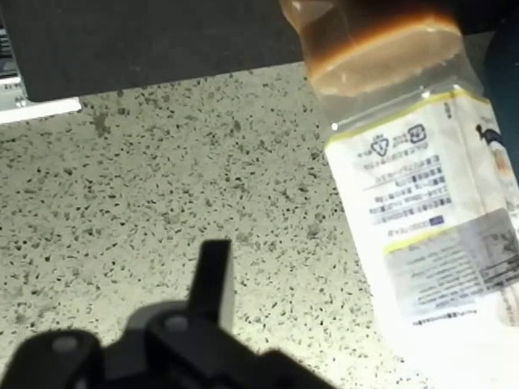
Prompt: How wide is the bottle label, so I know how far to open the claw? Roughly is fine.
Response: It measures about 2 inches.

